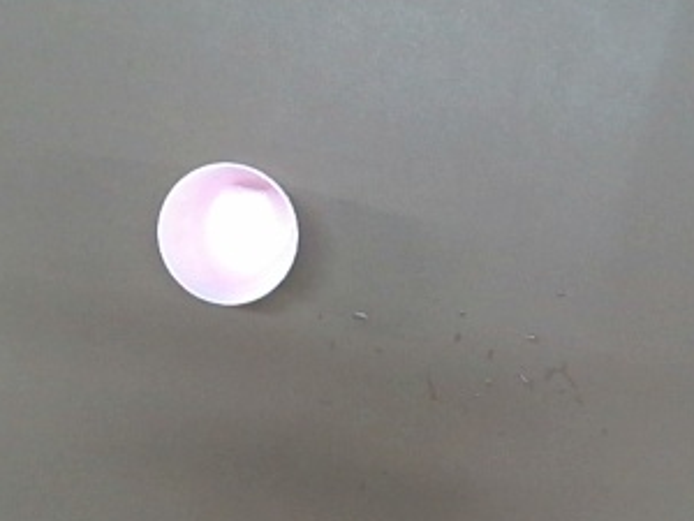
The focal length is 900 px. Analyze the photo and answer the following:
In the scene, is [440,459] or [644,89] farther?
[440,459]

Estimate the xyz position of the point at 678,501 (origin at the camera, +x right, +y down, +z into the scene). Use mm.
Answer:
(221, 160, 580)

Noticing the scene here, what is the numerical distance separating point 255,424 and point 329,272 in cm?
11.3

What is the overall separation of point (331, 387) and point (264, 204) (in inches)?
4.95

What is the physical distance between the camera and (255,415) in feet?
1.926

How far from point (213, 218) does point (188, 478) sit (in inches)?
6.89

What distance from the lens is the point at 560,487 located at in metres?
0.583

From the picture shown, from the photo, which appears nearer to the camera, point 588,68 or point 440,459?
point 588,68

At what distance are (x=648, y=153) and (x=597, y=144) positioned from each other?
0.032 m

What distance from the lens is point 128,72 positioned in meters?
0.563

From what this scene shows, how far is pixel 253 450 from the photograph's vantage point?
1.936 feet

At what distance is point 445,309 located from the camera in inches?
22.53

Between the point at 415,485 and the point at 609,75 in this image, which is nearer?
the point at 609,75

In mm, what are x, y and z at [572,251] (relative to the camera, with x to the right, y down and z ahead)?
(143, -6, 564)

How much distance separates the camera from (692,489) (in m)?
0.579

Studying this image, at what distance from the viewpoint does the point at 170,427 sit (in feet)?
1.938

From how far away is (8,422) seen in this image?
1.954ft

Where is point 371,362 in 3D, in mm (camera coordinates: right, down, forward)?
(16, 66, 579)

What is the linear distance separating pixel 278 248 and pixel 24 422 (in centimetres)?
21.0

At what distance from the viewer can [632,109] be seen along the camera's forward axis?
55.1cm

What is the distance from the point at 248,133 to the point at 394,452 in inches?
8.89
